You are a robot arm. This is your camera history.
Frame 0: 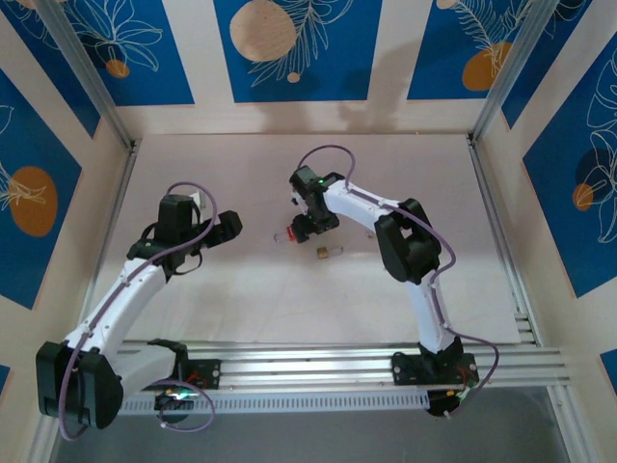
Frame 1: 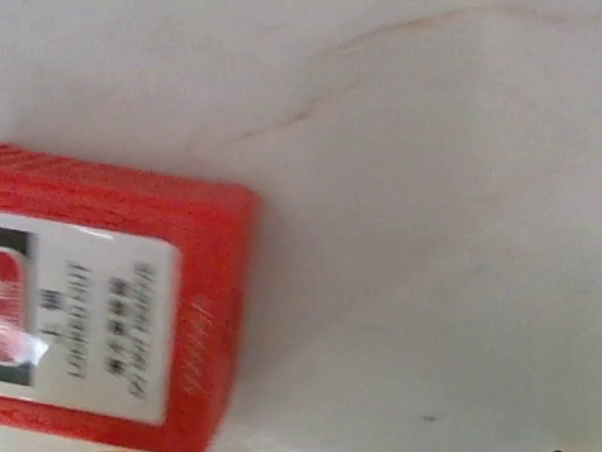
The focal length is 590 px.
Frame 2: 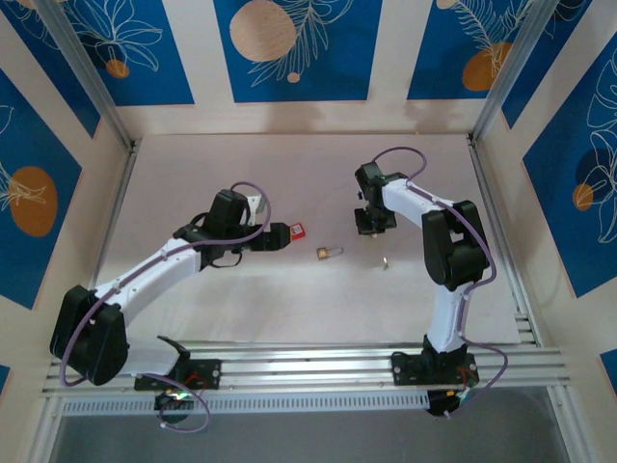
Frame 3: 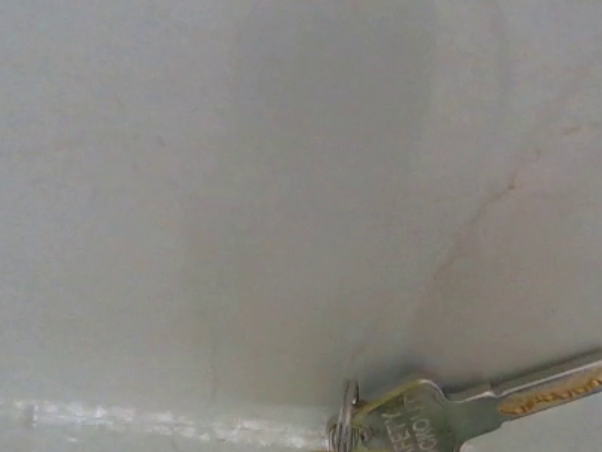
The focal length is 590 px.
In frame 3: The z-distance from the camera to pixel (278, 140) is 9.4 cm.
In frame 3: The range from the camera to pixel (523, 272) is 9.7 cm.
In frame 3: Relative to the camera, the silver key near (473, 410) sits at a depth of 10.2 cm.
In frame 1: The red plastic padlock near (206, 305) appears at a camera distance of 7.8 cm.
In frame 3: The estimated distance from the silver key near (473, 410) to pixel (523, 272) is 2.6 cm.
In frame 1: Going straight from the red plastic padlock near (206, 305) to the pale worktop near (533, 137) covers 5.4 cm.
